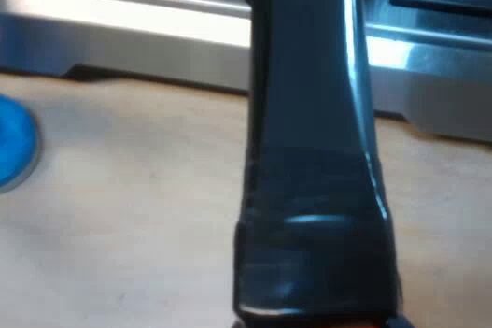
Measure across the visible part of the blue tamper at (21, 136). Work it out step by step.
Physical size: about 4.0 cm
Edge pixels: (21, 103), (21, 183)
Size in the image = 183 - 103 = 80 px
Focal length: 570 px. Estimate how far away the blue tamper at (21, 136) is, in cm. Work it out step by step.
Depth = focal length * physical size / size in the image = 570 * 4.0 / 80 = 28.5 cm
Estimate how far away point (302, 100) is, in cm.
9.9
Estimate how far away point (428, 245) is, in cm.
26.8
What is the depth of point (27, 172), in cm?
27.5
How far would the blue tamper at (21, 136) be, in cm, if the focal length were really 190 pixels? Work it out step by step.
Depth = focal length * physical size / size in the image = 190 * 4.0 / 80 = 9.5 cm
